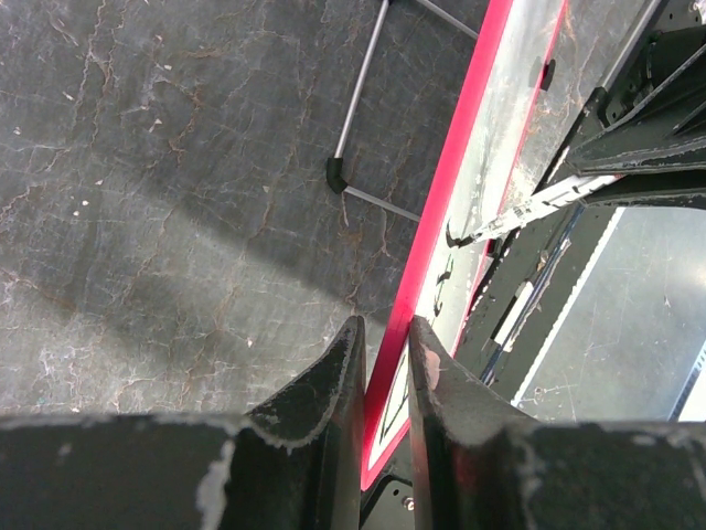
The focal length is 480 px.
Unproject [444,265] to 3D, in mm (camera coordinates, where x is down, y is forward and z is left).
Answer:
(0, 170, -33)

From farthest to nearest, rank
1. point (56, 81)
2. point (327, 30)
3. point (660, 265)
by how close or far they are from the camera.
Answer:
point (660, 265), point (327, 30), point (56, 81)

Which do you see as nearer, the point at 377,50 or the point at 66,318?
the point at 66,318

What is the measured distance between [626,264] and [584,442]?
60.2cm

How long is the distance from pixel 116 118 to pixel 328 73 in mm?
136

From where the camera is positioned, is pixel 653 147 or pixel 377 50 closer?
pixel 653 147

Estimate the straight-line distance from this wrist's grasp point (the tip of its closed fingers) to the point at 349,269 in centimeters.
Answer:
21.8

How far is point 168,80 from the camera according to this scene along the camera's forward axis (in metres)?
0.285

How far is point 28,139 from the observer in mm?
260

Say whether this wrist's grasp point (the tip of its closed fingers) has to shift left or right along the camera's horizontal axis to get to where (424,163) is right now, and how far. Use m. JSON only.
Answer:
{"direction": "right", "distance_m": 0.047}

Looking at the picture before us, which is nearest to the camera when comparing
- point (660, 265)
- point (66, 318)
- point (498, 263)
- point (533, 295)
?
point (66, 318)

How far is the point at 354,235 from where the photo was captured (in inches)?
14.28

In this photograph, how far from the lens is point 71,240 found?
10.91 inches

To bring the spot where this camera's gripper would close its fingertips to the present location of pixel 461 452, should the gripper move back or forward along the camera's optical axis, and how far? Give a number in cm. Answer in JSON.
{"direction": "back", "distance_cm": 10.7}

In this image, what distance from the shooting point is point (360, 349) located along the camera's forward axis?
0.118 metres

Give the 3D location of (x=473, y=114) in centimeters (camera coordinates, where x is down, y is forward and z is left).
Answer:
(-4.3, 13.5, -3.5)

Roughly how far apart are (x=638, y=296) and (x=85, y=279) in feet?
1.928

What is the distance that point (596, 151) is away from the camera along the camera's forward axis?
186mm

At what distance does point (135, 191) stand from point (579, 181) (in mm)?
240

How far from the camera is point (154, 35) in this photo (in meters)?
0.278

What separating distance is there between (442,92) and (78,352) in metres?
0.312

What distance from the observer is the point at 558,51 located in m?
0.431

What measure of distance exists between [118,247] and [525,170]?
1.126 ft

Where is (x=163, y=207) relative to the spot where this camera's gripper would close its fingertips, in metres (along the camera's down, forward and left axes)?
(-0.054, 0.147, 0.123)

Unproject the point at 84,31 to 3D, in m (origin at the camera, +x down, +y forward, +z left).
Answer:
(-0.123, 0.262, 0.141)

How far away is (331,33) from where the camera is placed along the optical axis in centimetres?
32.6

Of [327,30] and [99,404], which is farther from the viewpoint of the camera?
[327,30]
